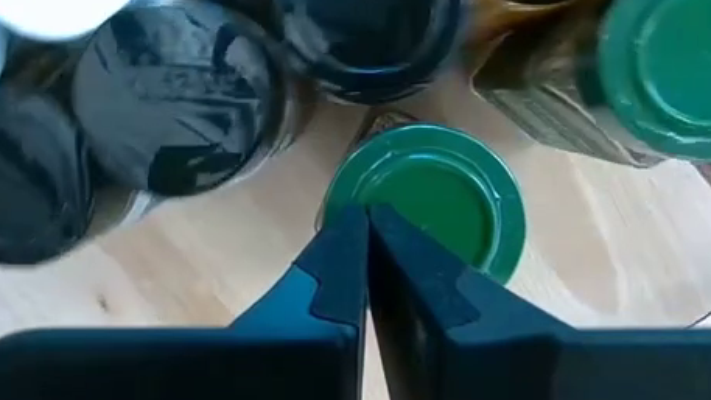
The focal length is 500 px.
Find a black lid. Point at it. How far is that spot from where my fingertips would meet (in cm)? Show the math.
Where the fingertips would meet: at (365, 220), depth ≈ 10.9 cm
Black lid: at (7, 173), depth ≈ 11.6 cm
Ahead = object depth − fingertip depth = 11.6 − 10.9 = 0.7 cm
Right of the fingertips ≈ -8.2 cm
Down from the fingertips ≈ -0.9 cm
Total distance = √(ahead² + right² + down²) = √(0.7² + (-8.2)² + (-0.9)²) = 8.3 cm
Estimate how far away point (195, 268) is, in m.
0.271
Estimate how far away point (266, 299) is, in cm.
6.4
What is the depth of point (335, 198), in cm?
10.7
